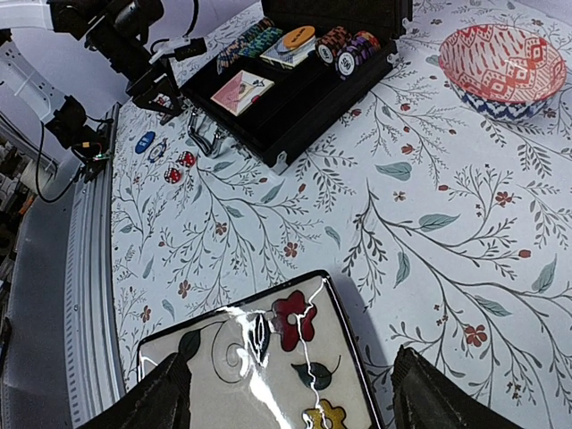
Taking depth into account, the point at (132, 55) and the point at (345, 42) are 0.320 m apart.
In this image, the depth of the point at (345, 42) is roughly 0.323 m.
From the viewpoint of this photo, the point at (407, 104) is 0.281 m away.
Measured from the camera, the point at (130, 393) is 0.064 m away.
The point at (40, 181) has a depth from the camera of 0.746 m.
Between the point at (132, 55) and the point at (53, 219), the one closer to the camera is the point at (132, 55).
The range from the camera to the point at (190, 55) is 0.434 m.
